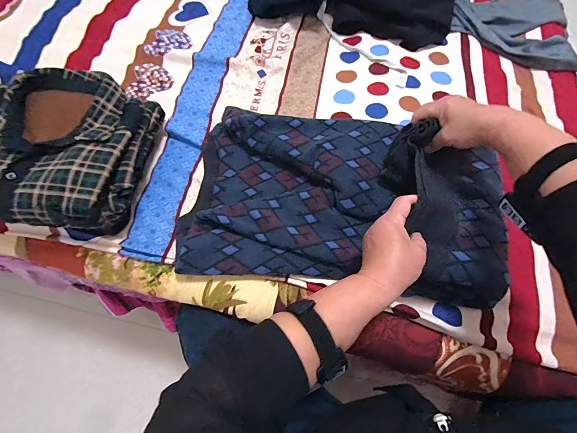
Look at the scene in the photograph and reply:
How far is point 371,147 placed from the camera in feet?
1.646

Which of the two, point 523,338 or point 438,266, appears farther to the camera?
point 523,338

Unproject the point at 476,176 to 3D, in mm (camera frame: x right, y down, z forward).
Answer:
(272, -58, 456)

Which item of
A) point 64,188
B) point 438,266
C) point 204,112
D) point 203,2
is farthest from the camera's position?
point 203,2

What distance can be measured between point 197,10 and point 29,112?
0.432 meters

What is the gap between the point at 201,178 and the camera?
54.3 cm

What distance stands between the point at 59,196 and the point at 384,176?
1.498 ft

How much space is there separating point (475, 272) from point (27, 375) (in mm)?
1163

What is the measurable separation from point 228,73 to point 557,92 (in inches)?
24.83

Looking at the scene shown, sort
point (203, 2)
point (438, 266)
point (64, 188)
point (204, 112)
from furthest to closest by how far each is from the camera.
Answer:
point (203, 2), point (204, 112), point (64, 188), point (438, 266)

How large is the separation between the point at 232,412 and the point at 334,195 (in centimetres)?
31.3

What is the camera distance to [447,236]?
400 millimetres

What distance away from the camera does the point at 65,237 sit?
0.510 meters

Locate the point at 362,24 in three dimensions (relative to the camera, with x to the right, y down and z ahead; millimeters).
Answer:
(163, -423, 696)

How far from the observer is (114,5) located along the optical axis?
0.740 m

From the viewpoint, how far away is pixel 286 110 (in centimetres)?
60.6

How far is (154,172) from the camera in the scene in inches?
21.85

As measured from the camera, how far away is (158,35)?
68.7 cm

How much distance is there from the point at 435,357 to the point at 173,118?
59.2 cm

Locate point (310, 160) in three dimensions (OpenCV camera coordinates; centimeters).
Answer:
(3.4, -8.8, 49.7)

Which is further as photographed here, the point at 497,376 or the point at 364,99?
the point at 364,99

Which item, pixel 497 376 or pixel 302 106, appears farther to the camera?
pixel 302 106

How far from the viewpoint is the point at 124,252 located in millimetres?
502
